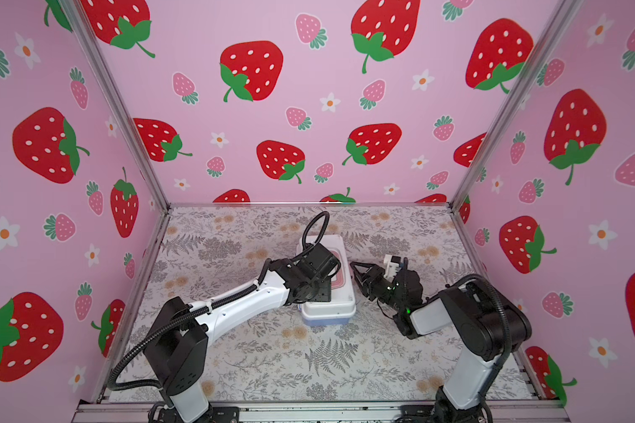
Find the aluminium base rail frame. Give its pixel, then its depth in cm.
(514, 420), 77.4 cm
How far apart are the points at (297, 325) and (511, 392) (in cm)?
59.3
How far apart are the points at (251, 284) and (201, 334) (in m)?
0.133
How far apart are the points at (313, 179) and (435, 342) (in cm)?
69.4
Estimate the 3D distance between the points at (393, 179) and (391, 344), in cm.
62.3
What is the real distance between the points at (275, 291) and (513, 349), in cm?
42.1
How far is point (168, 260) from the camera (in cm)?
107.5
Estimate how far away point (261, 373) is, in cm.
83.7
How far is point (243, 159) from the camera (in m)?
1.119
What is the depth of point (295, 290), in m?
0.593
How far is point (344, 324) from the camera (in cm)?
91.8
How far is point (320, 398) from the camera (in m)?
0.796
